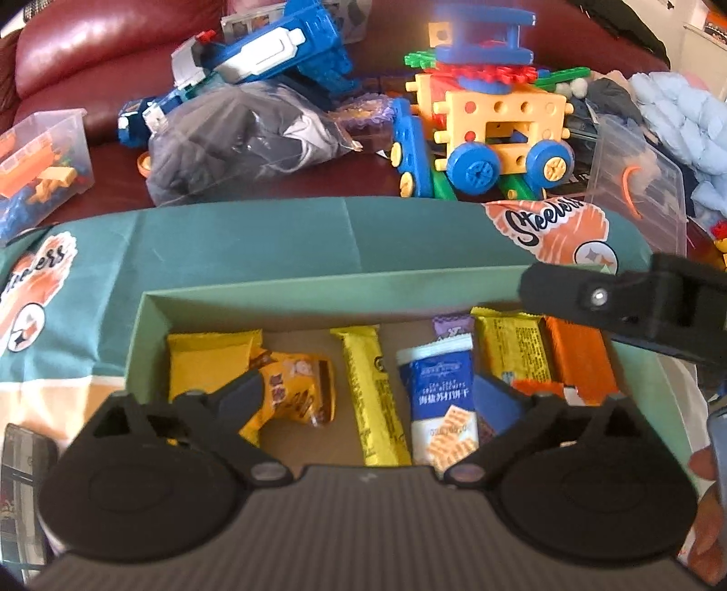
- Where along the depth axis is the dark plastic bag @ <236, 137>, counting from the camera? Tell me briefly.
- About 37.4 cm from the camera.
- Where along the depth axis is the yellow pack @ <514, 350>, counting from the camera? Tell me briefly.
- About 23.2 cm from the camera.
- Where along the depth axis is pixel <437, 380>, counting from the camera? Tell me briefly.
- About 20.9 cm from the camera.
- Where along the depth axis is pixel <279, 102>, counting from the camera? Tell me briefly.
- About 39.3 cm from the camera.
